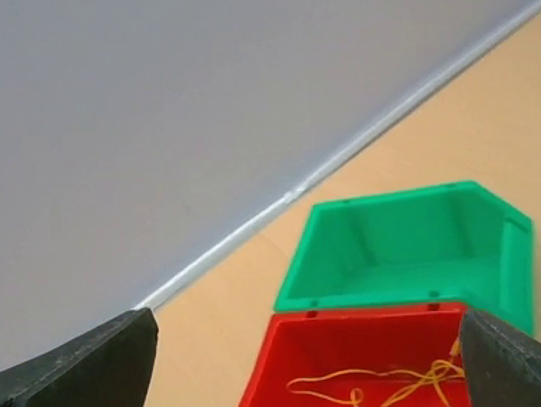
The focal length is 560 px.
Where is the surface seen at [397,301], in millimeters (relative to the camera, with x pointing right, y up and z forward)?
(86, -66, 369)

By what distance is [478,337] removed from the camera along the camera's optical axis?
13.0 cm

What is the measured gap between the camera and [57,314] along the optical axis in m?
0.598

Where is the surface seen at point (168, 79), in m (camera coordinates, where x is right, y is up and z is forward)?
(-0.098, 0.120, 0.575)

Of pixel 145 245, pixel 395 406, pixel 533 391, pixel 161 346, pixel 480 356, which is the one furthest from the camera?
pixel 145 245

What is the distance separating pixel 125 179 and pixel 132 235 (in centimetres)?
6.2

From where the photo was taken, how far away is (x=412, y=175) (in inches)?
23.41

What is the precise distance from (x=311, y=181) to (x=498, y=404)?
1.870 ft

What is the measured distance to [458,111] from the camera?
2.133 ft

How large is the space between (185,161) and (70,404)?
0.515m

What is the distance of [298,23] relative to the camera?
62.0cm

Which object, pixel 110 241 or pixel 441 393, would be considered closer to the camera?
pixel 441 393

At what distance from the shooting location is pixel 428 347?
37.2 cm

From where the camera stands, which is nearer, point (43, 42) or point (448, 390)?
point (448, 390)

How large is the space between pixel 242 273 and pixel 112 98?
0.213 metres

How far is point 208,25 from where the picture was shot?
57.6cm

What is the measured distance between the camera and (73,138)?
550 mm

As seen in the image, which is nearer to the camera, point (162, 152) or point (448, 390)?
point (448, 390)

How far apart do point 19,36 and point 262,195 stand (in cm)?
29.0

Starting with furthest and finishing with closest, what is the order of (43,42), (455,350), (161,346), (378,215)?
1. (161,346)
2. (43,42)
3. (378,215)
4. (455,350)

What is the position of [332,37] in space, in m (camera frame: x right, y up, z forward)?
(0.071, 0.185, 0.646)

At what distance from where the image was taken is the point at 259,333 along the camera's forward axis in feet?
1.697

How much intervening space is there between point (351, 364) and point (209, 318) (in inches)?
7.70
